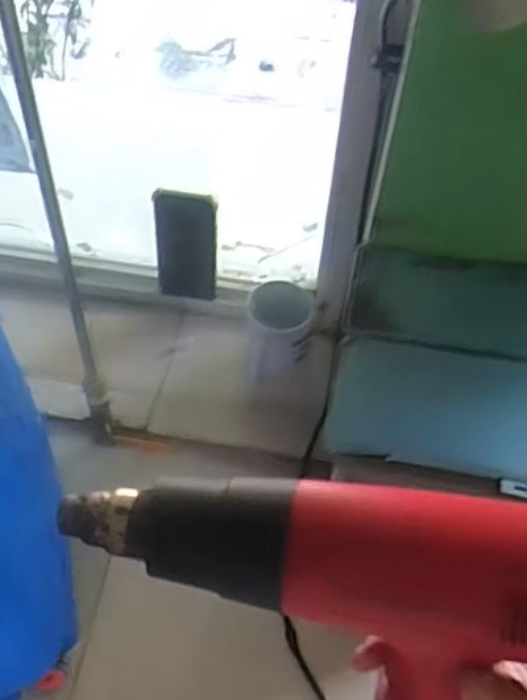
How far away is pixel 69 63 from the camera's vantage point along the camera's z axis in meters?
2.498

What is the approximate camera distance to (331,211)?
88.6cm

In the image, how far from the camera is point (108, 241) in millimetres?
1012

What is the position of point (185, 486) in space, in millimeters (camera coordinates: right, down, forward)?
(-39, 68, 377)

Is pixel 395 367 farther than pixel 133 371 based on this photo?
No

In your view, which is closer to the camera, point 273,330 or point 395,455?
point 395,455

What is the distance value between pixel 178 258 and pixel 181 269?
16mm

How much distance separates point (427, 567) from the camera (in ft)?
1.116

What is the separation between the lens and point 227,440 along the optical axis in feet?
3.004

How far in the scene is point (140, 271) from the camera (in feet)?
3.362

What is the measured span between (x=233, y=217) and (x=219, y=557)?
648 mm

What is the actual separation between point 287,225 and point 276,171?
6.5 centimetres

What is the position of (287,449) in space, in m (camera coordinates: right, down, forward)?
(0.029, 0.118, 0.899)

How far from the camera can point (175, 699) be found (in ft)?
2.400

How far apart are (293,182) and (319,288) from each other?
0.139 m

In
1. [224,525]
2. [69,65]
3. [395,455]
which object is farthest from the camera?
[69,65]

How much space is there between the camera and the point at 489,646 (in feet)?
1.107

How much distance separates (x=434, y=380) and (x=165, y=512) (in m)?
0.308

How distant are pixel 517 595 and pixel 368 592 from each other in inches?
2.51

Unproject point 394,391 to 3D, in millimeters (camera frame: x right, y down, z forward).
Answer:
(104, 33, 610)

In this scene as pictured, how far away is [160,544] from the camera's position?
0.371m

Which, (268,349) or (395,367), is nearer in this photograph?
(395,367)

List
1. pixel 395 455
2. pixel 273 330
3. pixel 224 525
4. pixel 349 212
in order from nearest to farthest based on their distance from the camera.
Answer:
pixel 224 525 < pixel 395 455 < pixel 349 212 < pixel 273 330
